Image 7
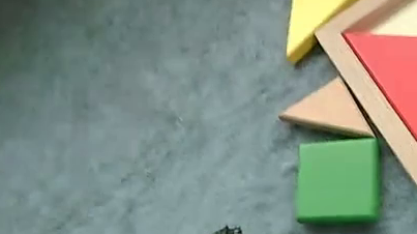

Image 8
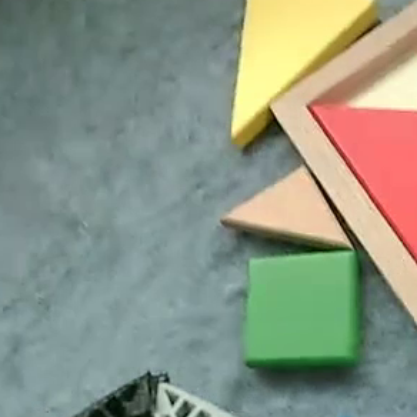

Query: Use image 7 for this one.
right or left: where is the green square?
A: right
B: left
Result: A
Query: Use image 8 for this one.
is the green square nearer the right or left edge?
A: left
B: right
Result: B
